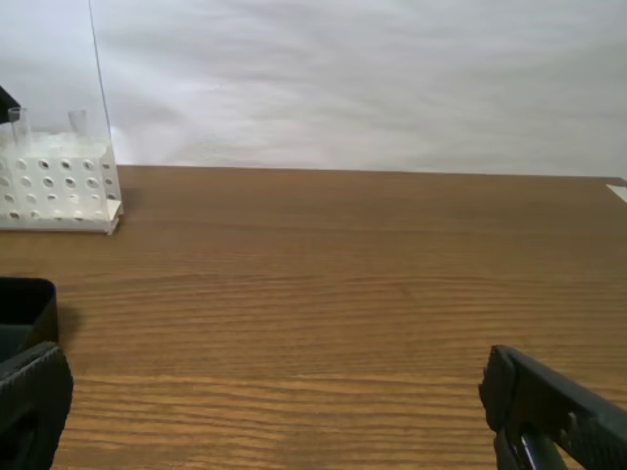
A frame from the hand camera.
**What's the z-distance of the perforated block located at x=22, y=189 from the camera?
Options: 19 centimetres | 28 centimetres | 41 centimetres**
41 centimetres

**What's the z-distance of the surface at x=269, y=98 from the camera?
Options: 112 centimetres | 217 centimetres | 421 centimetres | 58 centimetres**
58 centimetres

**What's the z-distance of the surface at x=555, y=188 from the camera?
Options: 116 centimetres | 66 centimetres**
66 centimetres

**What's the z-distance of the surface at x=210, y=127 from the camera?
Options: 7 centimetres | 14 centimetres | 28 centimetres | 59 centimetres**
59 centimetres

**What's the z-distance of the surface at x=338, y=156 from the camera?
Options: 64 centimetres | 42 centimetres | 97 centimetres**
64 centimetres

**What's the z-distance of the surface at x=585, y=282 from the camera?
Options: 89 centimetres | 45 centimetres**
45 centimetres

**how far away is the surface at x=94, y=320 from the camera in this shot
Options: 145 centimetres | 70 centimetres | 33 centimetres**
33 centimetres

**the depth at the surface at x=605, y=105?
Options: 64 centimetres | 34 centimetres**
64 centimetres

